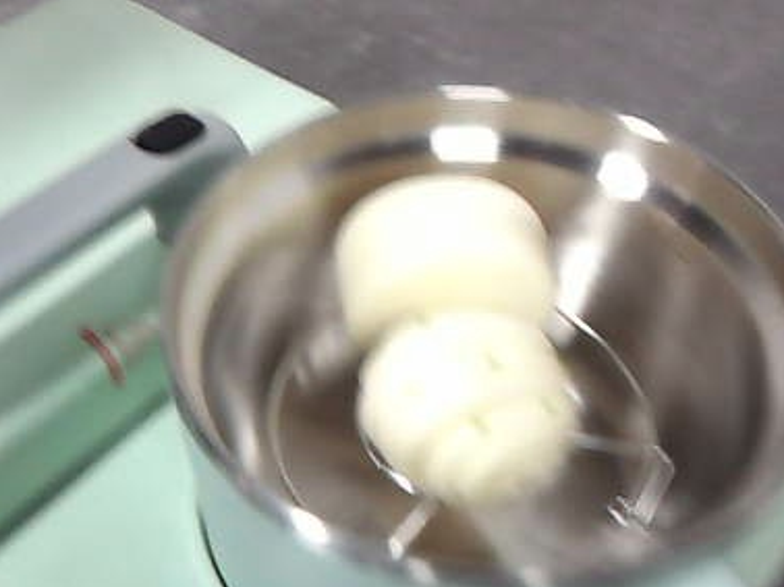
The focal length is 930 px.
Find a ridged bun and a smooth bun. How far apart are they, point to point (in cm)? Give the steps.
Ridged bun: at (471, 401), depth ≈ 22.2 cm
Smooth bun: at (444, 247), depth ≈ 25.0 cm
Gap in the image plane ≈ 4.2 cm
Depth gap = 25.0 - 22.2 = 2.8 cm
Total distance = sqrt(gap in the image plane^2 + depth gap^2) = sqrt(4.2^2 + 2.8^2) = 5.0 cm
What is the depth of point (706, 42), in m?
0.527
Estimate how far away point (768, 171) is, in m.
0.463
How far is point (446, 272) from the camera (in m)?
0.248
